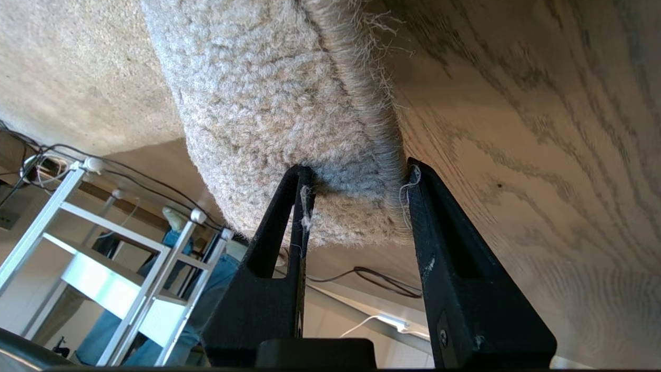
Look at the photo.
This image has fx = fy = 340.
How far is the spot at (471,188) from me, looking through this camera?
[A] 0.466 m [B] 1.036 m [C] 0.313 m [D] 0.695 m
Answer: [C]
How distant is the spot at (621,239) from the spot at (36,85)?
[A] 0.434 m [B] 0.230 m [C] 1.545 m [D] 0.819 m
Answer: [D]
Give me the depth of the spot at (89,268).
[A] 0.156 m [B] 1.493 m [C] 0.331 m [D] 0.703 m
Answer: [B]
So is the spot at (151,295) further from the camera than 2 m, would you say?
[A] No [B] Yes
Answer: [A]
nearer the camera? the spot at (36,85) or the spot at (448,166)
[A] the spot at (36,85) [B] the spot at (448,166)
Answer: [B]
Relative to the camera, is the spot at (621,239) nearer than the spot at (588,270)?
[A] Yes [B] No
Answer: [A]
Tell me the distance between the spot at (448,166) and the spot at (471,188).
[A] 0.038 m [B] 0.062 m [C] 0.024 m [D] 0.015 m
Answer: [A]
